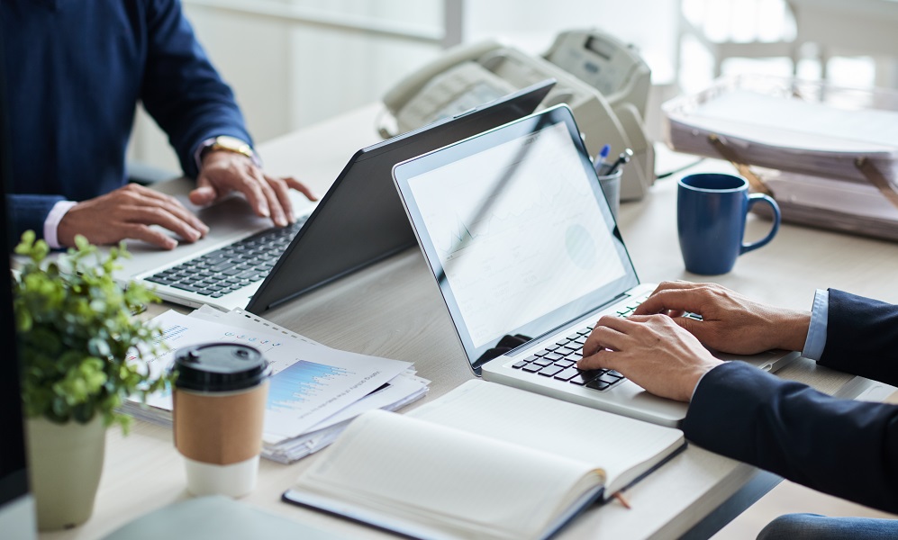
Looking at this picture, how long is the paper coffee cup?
approx. 11 centimetres
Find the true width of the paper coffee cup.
approx. 7 centimetres
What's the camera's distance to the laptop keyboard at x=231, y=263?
approx. 162 centimetres
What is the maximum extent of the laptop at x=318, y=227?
approx. 45 centimetres
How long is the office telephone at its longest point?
approx. 30 centimetres
